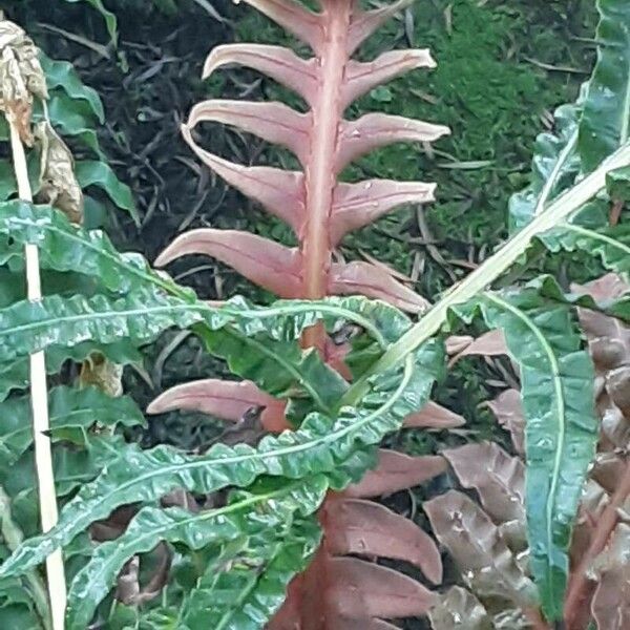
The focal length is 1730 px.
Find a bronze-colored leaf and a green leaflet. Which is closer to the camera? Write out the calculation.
Bronze-colored leaf: at (479, 549), depth ≈ 64.8 cm
Green leaflet: at (550, 426), depth ≈ 51.8 cm
Depths: 51.8 < 64.8
Closer to the camera: green leaflet
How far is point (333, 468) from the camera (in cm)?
53.8
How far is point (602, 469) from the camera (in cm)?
63.1
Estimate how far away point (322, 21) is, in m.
0.681
